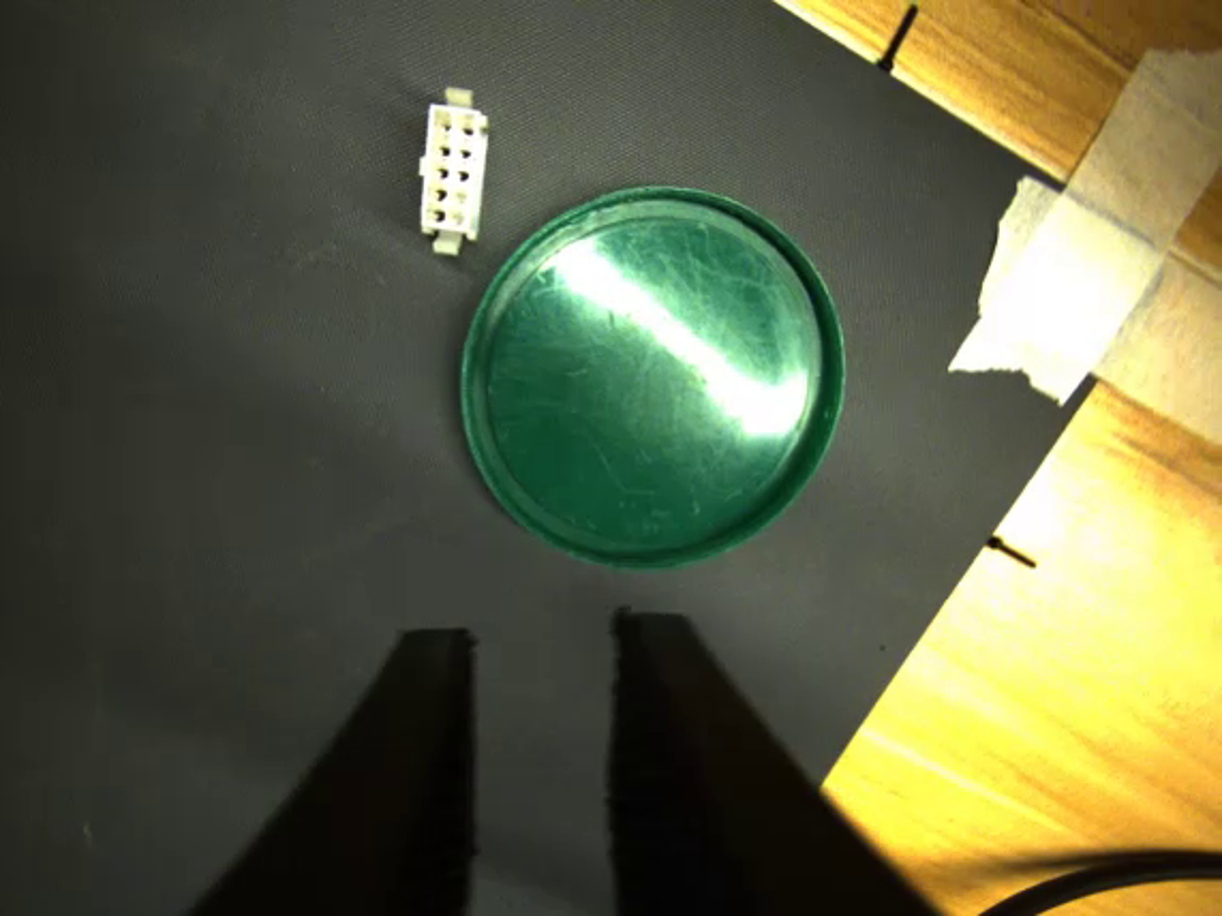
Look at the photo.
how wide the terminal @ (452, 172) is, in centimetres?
1.2 centimetres
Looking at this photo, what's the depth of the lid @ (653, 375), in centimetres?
26.3 centimetres
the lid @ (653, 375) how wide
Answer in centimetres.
7.6 centimetres
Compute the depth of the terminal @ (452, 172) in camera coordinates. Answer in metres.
0.247 metres
